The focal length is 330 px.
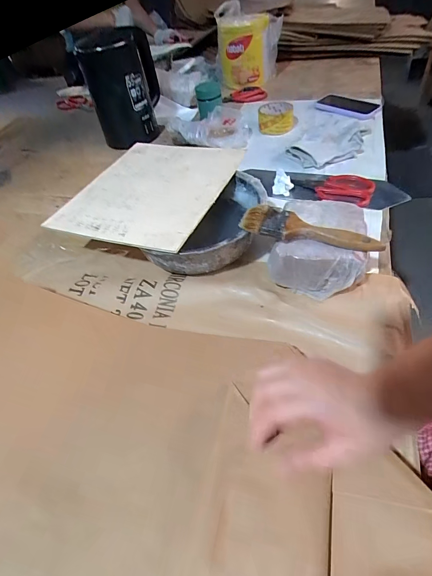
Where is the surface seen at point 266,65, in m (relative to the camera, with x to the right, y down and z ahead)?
(0.176, -0.784, 1.144)

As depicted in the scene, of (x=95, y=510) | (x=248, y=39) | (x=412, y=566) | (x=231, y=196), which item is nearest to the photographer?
(x=412, y=566)

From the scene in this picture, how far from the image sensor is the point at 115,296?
0.487 meters

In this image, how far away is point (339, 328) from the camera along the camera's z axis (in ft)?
1.317

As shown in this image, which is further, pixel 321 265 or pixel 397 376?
pixel 321 265

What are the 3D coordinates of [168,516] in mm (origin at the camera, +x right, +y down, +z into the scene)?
(-39, 186, 264)

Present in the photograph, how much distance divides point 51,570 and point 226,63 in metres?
1.352

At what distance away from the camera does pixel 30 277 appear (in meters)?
0.537

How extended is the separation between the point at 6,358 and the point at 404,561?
40.3cm

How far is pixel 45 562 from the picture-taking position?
0.254 metres

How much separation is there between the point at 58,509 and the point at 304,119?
3.134 feet

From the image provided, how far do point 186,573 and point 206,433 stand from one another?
3.92 inches

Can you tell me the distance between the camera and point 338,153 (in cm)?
68.3

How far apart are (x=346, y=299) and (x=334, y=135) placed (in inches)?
18.02

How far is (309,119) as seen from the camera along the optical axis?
2.832 feet

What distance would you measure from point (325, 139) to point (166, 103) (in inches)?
22.17

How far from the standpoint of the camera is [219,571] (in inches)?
8.96

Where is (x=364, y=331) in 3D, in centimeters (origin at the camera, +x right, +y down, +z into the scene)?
(18.0, 5.3, 39.5)

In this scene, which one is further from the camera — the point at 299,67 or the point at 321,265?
the point at 299,67

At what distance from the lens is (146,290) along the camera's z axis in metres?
0.484

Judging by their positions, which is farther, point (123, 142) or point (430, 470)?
point (123, 142)

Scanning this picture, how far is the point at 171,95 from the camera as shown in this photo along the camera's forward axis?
1.016m

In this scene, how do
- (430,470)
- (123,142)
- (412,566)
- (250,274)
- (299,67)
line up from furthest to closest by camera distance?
(299,67) > (123,142) > (250,274) > (430,470) > (412,566)
